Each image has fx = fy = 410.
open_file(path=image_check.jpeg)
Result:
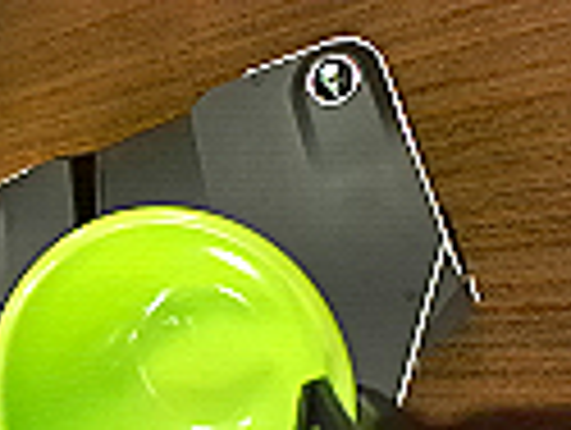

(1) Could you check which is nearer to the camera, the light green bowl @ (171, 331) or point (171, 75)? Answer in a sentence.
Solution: Out of the light green bowl @ (171, 331) and point (171, 75), closest to the camera is the light green bowl @ (171, 331).
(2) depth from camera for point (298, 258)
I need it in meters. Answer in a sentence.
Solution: Point (298, 258) has a depth from the camera of 0.416 metres.
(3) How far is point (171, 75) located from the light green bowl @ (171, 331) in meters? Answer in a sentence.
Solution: From point (171, 75) to the light green bowl @ (171, 331) it is 0.706 metres.
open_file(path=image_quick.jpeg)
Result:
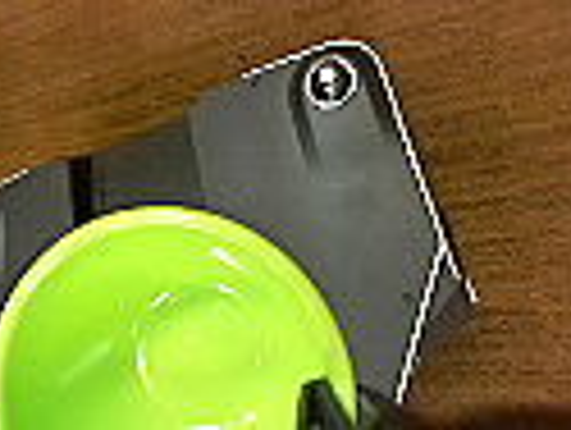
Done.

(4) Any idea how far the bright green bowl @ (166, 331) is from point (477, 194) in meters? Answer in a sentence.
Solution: The 3D distance between the bright green bowl @ (166, 331) and point (477, 194) comes to 0.547 metres.
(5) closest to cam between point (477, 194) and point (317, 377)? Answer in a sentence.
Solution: Of point (477, 194) and point (317, 377), the camera is closer to point (317, 377).
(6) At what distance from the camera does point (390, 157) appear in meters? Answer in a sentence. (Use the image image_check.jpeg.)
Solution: Relative to the camera, point (390, 157) sits at a depth of 0.403 metres.
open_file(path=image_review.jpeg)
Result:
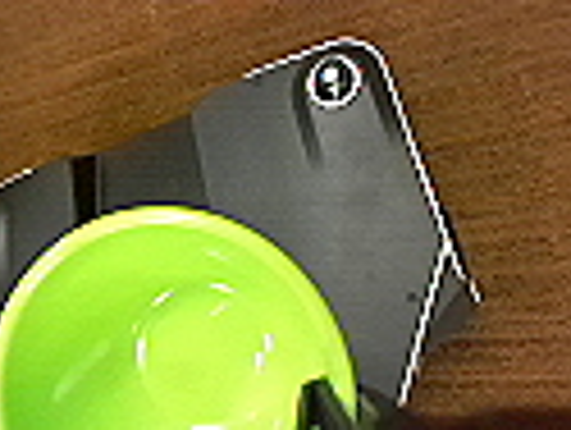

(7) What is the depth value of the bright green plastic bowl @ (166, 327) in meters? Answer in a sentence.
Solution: The bright green plastic bowl @ (166, 327) sits 0.170 metres from the camera.
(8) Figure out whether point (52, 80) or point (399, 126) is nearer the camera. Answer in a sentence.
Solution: In the depth comparison of point (399, 126) and point (52, 80), the closer one is point (399, 126).
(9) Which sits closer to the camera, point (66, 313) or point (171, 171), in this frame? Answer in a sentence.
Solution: Weighing point (66, 313) against point (171, 171) for camera distance, the nearer is point (66, 313).
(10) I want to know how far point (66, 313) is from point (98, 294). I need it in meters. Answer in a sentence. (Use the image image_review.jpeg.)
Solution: The actual distance between point (66, 313) and point (98, 294) is close to 0.013 metres.
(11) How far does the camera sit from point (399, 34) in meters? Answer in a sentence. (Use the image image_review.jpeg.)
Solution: The estimated depth of point (399, 34) from the camera is 0.656 metres.
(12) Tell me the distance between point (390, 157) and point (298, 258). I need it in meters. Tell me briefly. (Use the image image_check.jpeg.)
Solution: Straight-line distance, point (390, 157) to point (298, 258): 0.133 metres.
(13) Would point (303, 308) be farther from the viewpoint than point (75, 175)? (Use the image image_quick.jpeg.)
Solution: No
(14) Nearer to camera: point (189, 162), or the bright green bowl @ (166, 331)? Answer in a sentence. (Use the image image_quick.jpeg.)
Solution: Of the two, point (189, 162) and the bright green bowl @ (166, 331), the one nearest the camera is the bright green bowl @ (166, 331).
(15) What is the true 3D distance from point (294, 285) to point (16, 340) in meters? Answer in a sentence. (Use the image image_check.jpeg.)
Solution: Going straight from point (294, 285) to point (16, 340) covers 0.099 metres.
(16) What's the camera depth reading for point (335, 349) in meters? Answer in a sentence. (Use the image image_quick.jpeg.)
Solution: Point (335, 349) sits 0.149 metres from the camera.
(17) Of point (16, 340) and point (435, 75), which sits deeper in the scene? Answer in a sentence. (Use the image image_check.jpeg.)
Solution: Of the pair point (16, 340) and point (435, 75), the one farther out is point (435, 75).
